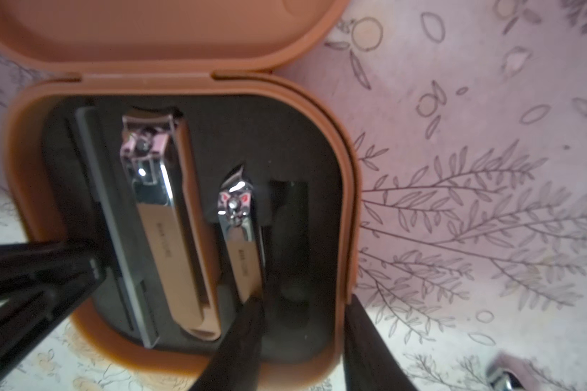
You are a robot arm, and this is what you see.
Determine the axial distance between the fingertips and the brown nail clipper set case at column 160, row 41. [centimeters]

1.6 centimeters

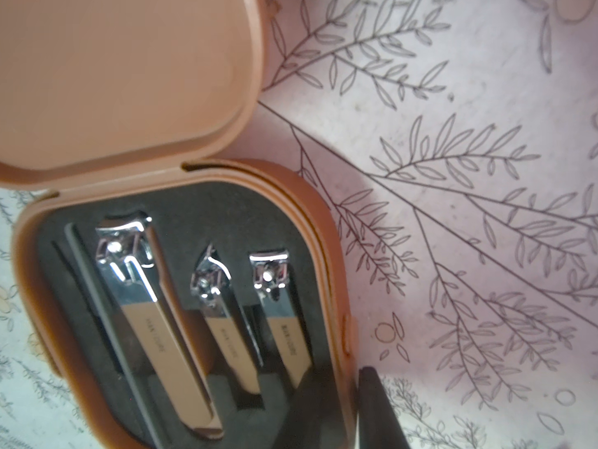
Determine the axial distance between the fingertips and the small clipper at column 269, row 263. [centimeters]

0.7 centimeters

